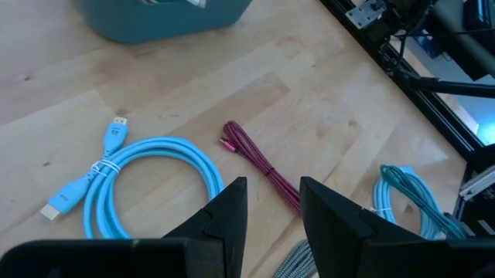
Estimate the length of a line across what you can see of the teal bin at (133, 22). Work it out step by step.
True span ≈ 21.3 cm
Edges: (87, 22), (234, 22)
Span in pixels = 234 - 87 = 147 px
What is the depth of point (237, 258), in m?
0.078
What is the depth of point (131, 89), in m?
0.312
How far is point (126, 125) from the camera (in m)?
0.281
